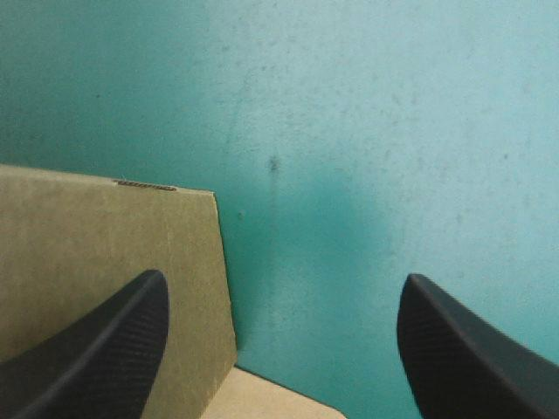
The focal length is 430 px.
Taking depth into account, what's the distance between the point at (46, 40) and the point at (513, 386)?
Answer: Looks like 30.5 centimetres.
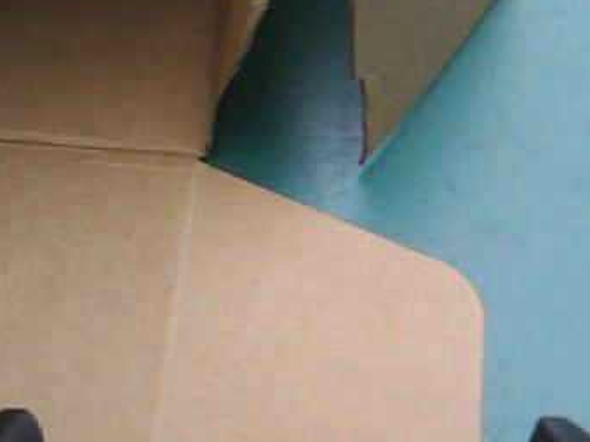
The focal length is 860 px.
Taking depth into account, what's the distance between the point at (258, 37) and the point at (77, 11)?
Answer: Looks like 6.7 centimetres.
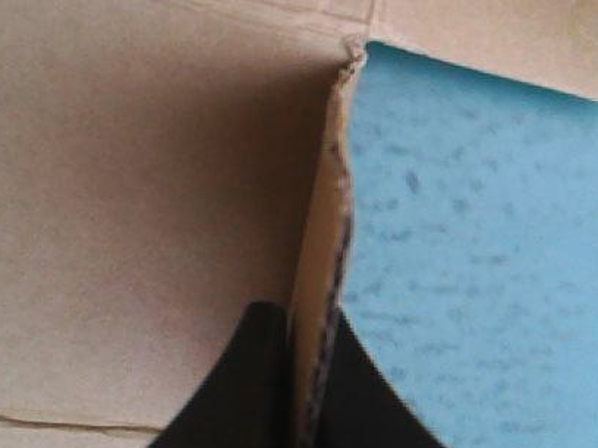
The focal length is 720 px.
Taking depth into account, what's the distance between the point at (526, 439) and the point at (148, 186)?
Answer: Looks like 13.2 centimetres.
